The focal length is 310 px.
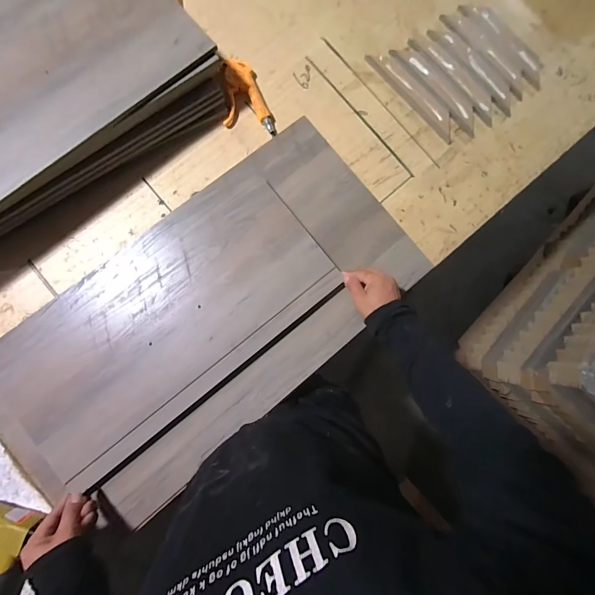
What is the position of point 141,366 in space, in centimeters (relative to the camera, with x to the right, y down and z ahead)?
(-24.6, 10.9, 49.4)

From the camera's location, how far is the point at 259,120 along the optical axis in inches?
22.47

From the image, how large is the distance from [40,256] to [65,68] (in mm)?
289

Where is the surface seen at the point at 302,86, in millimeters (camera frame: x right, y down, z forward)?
(9, -402, 594)

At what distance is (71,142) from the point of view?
44.6cm

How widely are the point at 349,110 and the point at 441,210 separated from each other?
0.843 feet

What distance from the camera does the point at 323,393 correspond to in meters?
0.571

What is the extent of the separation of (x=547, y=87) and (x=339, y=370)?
3.385ft

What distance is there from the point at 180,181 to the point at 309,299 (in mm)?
310

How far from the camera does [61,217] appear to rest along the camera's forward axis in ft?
1.696

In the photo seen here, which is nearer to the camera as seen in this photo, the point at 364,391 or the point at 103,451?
the point at 103,451

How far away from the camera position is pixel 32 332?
1.631 feet

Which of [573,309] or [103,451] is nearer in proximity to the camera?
[103,451]

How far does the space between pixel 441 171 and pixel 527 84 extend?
25.8cm

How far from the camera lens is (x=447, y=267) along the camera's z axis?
1.201m

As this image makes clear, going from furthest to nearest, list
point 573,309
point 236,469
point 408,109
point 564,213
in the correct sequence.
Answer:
point 564,213 > point 573,309 > point 408,109 > point 236,469

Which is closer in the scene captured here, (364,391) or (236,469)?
(236,469)

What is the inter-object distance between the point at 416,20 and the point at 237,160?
1.503 feet

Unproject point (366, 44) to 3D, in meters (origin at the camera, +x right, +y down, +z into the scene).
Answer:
(0.134, -0.491, 0.607)

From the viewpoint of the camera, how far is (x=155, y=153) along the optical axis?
546 millimetres

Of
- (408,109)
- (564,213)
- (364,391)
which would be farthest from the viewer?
(564,213)

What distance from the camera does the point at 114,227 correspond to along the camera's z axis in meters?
0.541

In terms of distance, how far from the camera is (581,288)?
1.017 meters
